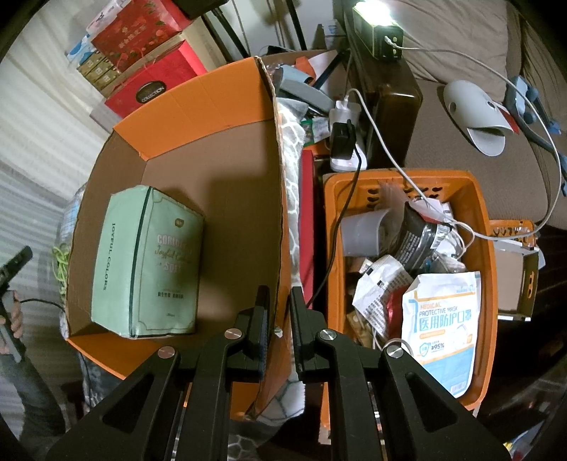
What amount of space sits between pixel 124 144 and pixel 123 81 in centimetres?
46.2

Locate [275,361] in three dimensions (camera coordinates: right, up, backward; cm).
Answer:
(-0.1, -6.3, -9.8)

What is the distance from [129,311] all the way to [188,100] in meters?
0.237

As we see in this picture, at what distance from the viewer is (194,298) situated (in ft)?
0.639

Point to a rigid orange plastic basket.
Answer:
[485,227]

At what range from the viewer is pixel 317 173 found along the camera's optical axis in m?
0.429

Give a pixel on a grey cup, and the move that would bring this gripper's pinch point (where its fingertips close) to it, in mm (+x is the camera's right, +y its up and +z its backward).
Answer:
(365, 231), offset (106, 43, -124)

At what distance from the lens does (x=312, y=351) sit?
2.79 inches

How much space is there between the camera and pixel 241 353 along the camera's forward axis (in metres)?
0.072

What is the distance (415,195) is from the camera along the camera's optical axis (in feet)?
0.845

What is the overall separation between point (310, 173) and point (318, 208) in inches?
2.40

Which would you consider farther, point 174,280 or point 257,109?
point 257,109

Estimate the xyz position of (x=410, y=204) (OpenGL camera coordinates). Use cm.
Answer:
(14.8, 3.5, -21.1)

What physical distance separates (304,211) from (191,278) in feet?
0.634

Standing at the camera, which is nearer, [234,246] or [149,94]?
[234,246]

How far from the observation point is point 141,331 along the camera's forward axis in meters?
0.129

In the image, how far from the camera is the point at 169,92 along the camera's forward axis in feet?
0.641

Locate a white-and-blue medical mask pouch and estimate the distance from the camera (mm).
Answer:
(443, 319), 182 mm

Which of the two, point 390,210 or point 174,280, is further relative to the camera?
point 390,210

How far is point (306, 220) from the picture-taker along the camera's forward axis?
31.5 cm
